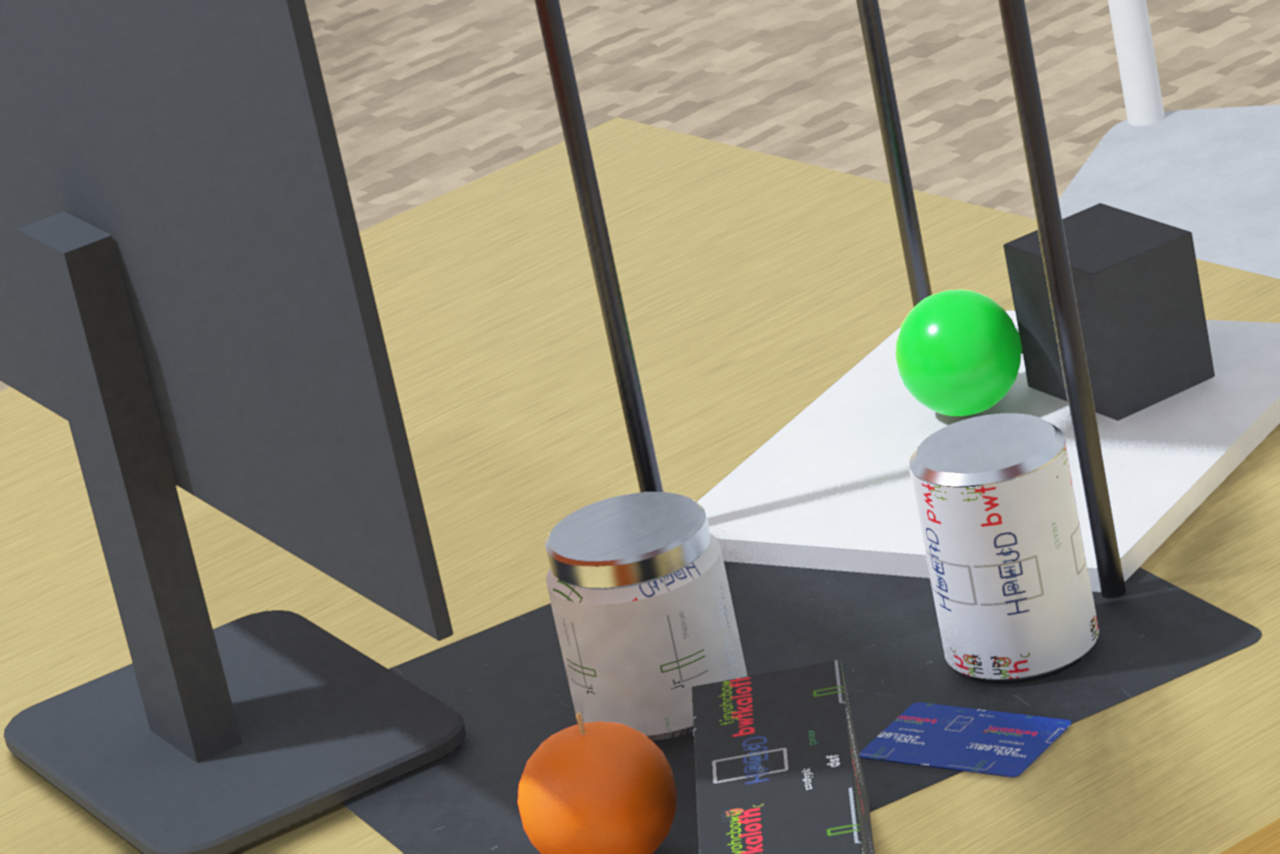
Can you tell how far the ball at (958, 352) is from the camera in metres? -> 2.40 metres
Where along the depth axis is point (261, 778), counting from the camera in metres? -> 2.22 metres
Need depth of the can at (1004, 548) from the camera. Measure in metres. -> 2.14 metres
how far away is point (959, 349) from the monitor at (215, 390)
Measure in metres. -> 0.46 metres
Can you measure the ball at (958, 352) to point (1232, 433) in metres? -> 0.15 metres
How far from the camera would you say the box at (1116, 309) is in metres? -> 2.38 metres
